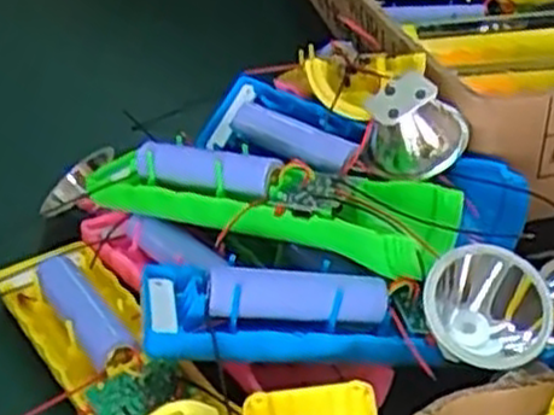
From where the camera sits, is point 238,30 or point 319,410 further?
point 238,30

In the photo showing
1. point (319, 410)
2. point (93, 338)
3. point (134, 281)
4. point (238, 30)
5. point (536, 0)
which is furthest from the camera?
point (238, 30)

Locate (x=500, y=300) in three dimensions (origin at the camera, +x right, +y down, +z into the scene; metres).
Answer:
(0.079, 0.033, 0.323)

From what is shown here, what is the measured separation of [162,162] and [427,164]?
110 millimetres

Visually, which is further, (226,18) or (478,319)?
(226,18)

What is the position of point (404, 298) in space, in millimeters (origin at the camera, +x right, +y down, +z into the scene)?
(48, 35, 346)

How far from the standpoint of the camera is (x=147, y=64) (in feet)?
2.336

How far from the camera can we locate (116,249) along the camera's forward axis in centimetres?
39.6

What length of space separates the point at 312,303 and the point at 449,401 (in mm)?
83

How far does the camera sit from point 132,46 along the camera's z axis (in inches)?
28.18

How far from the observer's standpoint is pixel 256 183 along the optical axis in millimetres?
366

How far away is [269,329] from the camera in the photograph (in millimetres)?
314

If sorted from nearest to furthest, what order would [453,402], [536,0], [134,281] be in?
1. [453,402]
2. [134,281]
3. [536,0]

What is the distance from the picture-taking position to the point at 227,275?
1.048 feet

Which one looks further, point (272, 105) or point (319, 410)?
point (272, 105)

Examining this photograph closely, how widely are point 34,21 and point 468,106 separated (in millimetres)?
456

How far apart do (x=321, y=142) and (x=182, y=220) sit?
0.068 metres

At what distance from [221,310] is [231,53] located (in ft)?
1.328

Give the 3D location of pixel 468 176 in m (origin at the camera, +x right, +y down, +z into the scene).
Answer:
(0.076, -0.012, 0.362)

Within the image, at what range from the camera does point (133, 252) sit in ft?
1.307

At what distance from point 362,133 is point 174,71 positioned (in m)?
0.348

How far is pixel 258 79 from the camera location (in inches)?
17.55

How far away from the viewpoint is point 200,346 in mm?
309
